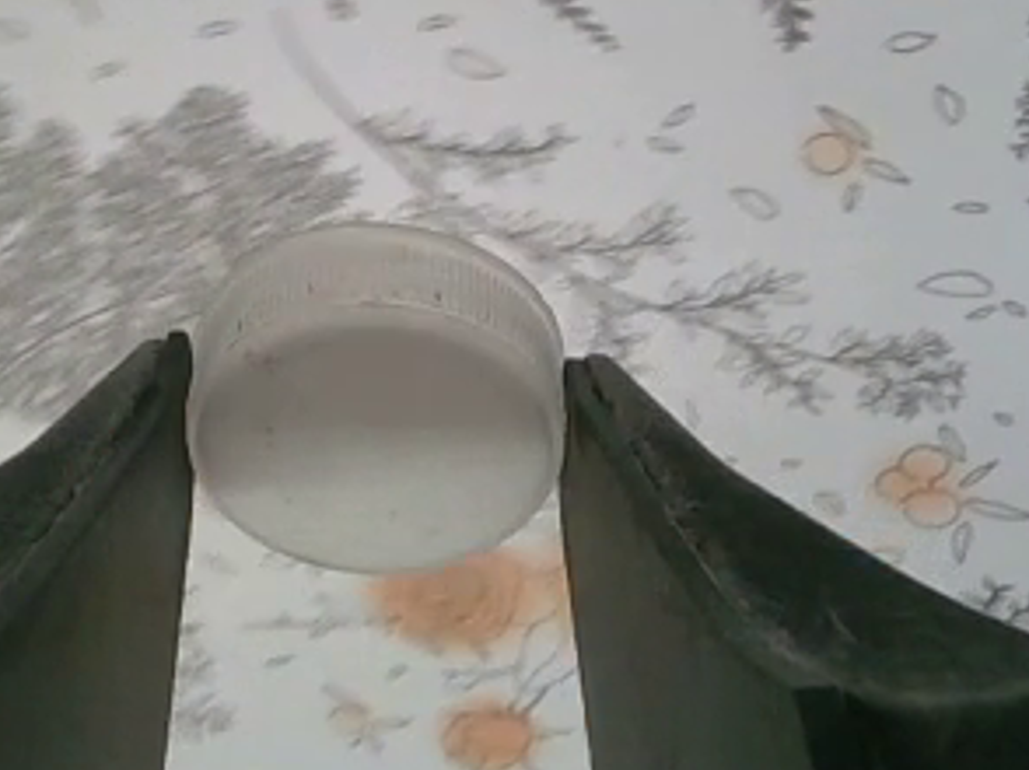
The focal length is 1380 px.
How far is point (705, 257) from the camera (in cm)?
23.3
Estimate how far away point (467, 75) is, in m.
0.227
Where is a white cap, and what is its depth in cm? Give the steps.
Location: (376, 411)
Edge pixels: (190, 399), (561, 399)
Apparent span = 561 - 190 = 371 px
True span ≈ 3.6 cm
Distance from the camera = focal length × true span / apparent span = 1380 × 3.6 / 371 = 13.4 cm
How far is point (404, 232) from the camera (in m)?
0.137
